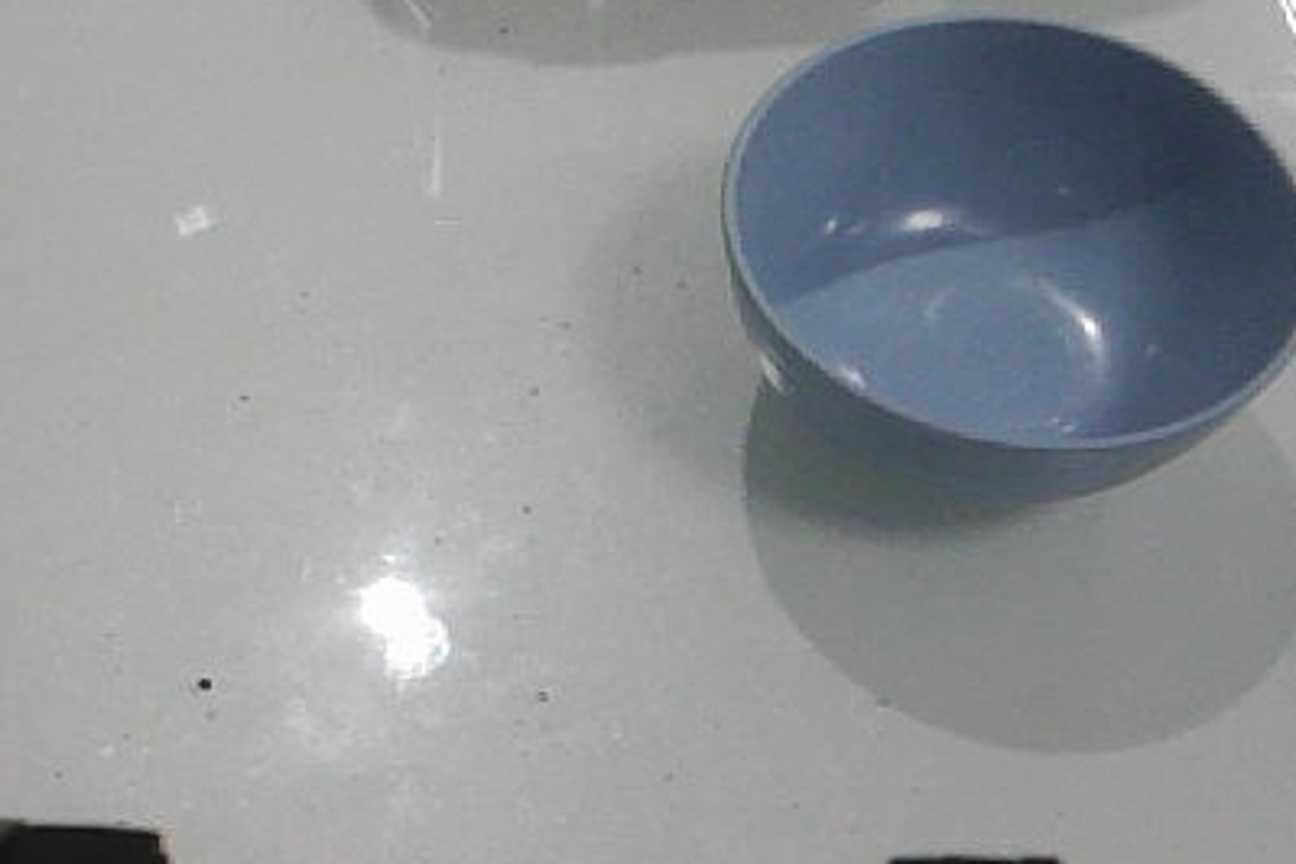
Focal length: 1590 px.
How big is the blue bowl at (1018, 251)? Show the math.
True size ~ 13.1 cm
Edges: (731, 163), (1292, 350)
Apparent size = sqrt((1292 - 731)**2 + (350 - 163)**2) = 591 px
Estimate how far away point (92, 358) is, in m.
0.417
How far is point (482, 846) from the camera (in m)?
0.345
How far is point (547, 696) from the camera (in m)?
0.364
